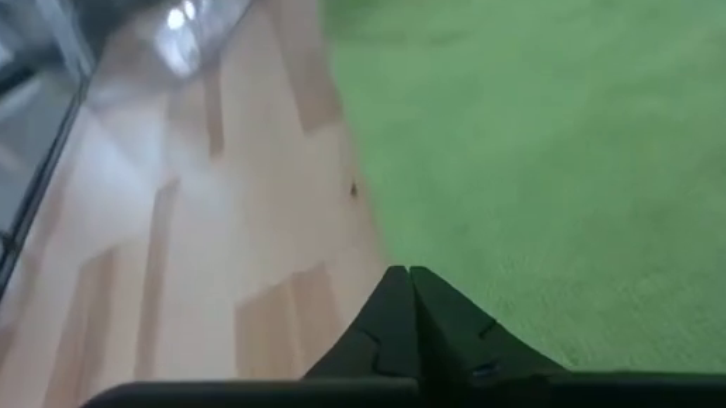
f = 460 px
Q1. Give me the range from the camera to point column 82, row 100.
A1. 33.6 centimetres

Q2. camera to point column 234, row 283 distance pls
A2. 14.9 centimetres

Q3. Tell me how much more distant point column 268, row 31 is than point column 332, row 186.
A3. 11.1 centimetres

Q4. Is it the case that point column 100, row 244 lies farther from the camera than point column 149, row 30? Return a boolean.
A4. false

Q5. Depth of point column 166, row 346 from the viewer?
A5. 14.4 centimetres

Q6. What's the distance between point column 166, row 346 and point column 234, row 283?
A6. 2.9 centimetres

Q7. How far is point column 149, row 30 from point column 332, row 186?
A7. 30.1 centimetres

